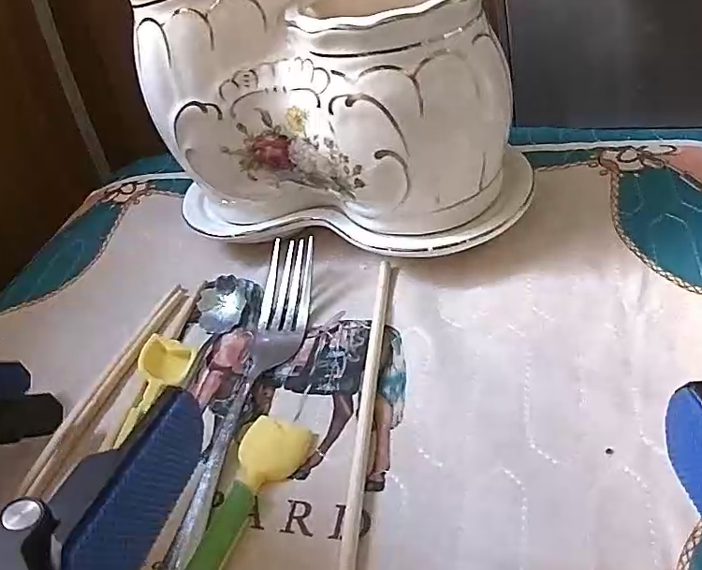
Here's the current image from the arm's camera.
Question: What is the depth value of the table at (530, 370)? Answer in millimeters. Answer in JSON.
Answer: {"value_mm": 199}

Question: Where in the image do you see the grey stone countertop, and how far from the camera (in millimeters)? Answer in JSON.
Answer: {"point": null, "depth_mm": null}

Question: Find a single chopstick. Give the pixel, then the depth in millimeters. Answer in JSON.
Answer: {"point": [357, 491], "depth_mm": 177}

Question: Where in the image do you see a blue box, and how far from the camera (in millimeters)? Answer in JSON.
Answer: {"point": null, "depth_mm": null}

